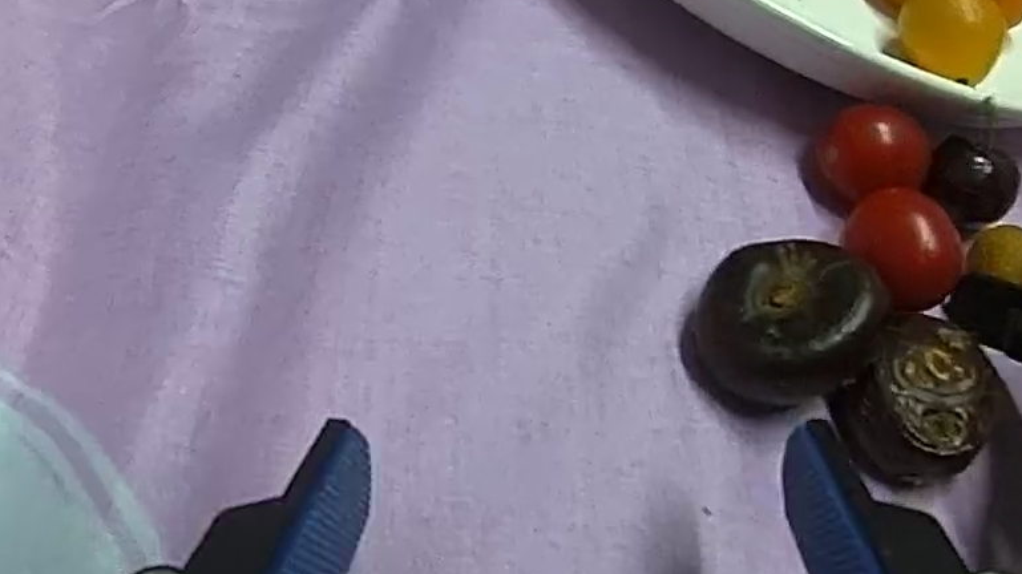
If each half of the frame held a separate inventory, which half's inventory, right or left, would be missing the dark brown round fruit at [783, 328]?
Left.
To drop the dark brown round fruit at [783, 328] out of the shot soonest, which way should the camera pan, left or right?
Left.
